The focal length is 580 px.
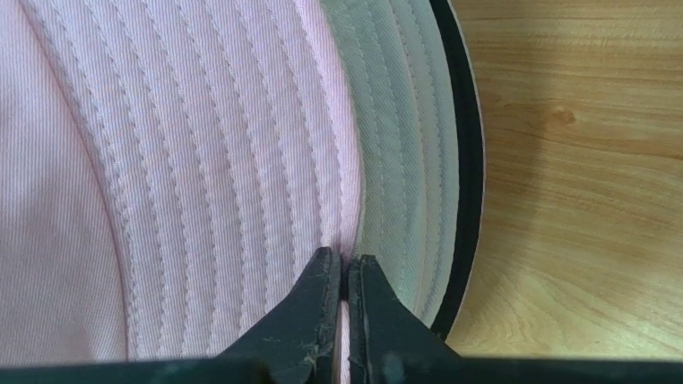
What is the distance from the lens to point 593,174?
207 millimetres

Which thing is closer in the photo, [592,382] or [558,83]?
[592,382]

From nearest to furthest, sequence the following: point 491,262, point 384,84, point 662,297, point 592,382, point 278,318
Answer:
point 592,382 → point 278,318 → point 384,84 → point 662,297 → point 491,262

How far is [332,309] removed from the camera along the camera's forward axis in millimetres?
105

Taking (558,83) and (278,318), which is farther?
(558,83)

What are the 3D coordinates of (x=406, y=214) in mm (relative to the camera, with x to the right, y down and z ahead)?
(18, 6, 163)

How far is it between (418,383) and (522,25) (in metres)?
0.224

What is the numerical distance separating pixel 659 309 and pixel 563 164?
0.061 meters

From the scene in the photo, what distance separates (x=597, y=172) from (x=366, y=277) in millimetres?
123

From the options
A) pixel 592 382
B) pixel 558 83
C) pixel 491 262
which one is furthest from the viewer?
pixel 491 262

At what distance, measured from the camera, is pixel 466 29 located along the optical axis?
0.253 meters

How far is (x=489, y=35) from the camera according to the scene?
9.60 inches

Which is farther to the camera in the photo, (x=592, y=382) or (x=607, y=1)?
(x=607, y=1)

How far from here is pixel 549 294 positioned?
21.9 centimetres

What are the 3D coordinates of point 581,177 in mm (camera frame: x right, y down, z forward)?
(88, -5, 211)

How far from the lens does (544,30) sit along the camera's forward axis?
0.224m

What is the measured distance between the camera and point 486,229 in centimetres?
24.2

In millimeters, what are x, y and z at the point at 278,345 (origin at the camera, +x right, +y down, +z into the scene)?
(-9, 23, 86)

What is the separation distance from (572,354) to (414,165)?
106 mm

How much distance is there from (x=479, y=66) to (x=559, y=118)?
0.149 feet

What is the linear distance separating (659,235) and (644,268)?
0.49 inches

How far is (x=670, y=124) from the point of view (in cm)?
18.7

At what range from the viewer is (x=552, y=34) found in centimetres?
22.1
